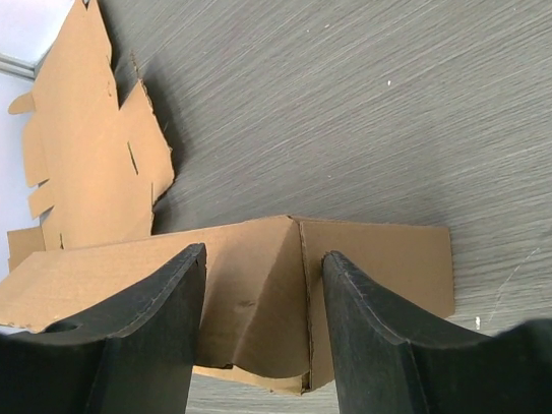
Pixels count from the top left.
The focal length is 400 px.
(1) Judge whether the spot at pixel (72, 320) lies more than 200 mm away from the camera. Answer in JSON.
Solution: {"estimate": false}
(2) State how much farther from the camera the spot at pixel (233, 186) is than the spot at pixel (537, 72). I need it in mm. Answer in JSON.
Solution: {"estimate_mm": 170}
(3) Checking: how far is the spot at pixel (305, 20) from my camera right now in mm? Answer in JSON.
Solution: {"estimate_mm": 385}
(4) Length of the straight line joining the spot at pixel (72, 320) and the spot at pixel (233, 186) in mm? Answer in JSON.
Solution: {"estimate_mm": 354}
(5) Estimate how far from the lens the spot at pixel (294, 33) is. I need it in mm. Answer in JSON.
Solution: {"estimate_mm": 393}
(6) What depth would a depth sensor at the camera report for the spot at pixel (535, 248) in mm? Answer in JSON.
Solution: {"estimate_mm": 254}
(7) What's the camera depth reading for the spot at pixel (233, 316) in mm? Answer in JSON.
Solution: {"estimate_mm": 130}
